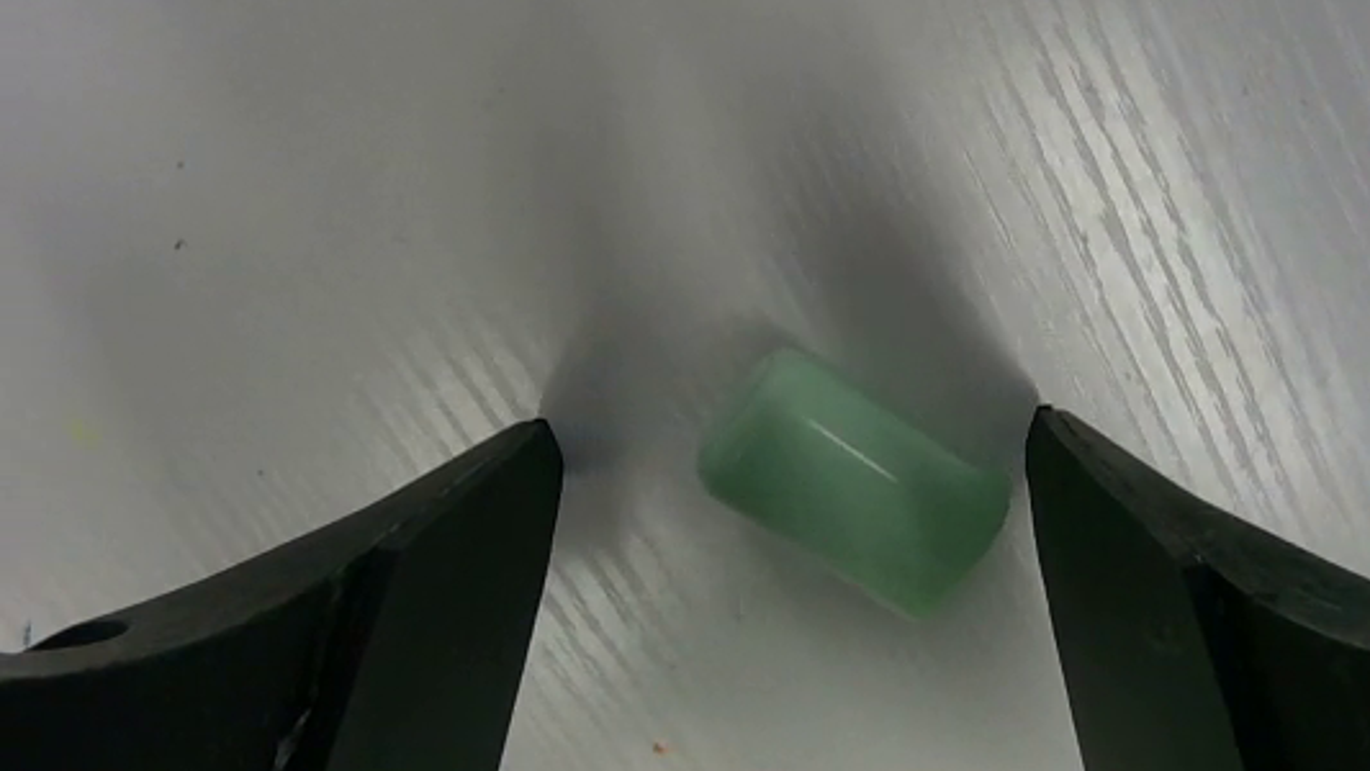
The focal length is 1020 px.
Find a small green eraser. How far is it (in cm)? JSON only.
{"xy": [803, 456], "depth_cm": 13.7}
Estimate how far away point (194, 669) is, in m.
0.065
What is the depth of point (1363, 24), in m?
0.139
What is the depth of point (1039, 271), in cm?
14.6
